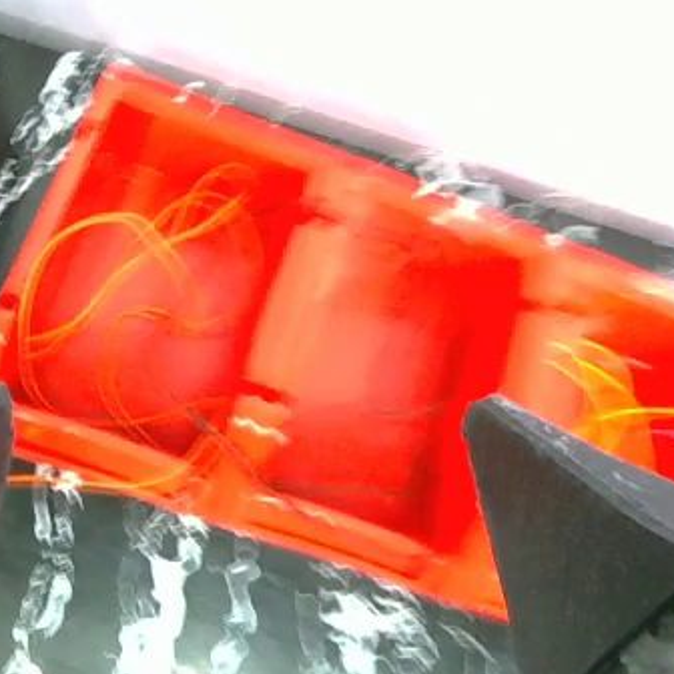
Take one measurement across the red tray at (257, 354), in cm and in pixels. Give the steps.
Physical span ≈ 17.7 cm
Edges: (383, 576), (521, 223)
Span in the image = √((521 - 383)² + (576 - 223)²) = 379 px
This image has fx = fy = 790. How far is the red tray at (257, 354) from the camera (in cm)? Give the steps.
Depth = focal length × physical span / span in the image = 790 × 17.7 / 379 = 36.9 cm
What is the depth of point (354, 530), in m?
0.352
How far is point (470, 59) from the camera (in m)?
0.383
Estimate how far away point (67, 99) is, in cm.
42.8
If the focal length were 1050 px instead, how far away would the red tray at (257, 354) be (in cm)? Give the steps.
Depth = focal length × physical span / span in the image = 1050 × 17.7 / 379 = 49.0 cm
